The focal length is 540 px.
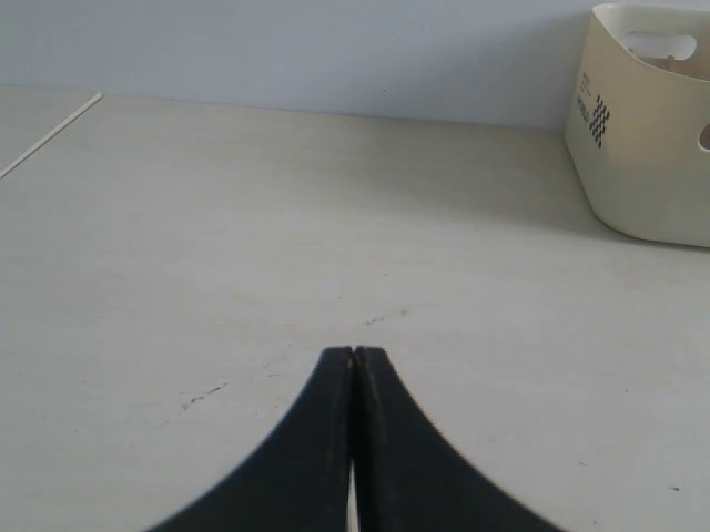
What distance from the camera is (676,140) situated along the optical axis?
0.410m

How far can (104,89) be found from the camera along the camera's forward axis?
688mm

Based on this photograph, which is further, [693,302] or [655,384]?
[693,302]

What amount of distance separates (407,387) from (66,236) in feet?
0.995

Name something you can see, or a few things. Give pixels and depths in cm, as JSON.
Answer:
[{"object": "cream bin", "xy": [649, 123], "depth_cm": 41.8}]

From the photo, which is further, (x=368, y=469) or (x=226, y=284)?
(x=226, y=284)

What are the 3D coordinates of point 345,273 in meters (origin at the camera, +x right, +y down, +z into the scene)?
(-0.006, 0.025, 0.423)

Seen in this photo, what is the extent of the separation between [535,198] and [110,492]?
421 mm

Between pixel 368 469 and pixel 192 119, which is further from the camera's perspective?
pixel 192 119

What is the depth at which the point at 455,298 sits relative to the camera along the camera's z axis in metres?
0.404

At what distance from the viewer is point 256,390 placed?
330mm

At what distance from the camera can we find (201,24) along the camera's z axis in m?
0.628

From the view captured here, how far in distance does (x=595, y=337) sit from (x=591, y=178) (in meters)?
0.181

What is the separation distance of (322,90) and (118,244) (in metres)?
0.324

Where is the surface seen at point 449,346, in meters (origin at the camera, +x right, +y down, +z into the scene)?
(0.065, 0.070, 0.365)

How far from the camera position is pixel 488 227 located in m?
0.482

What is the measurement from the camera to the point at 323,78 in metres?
0.651

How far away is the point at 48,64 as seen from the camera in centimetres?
67.6
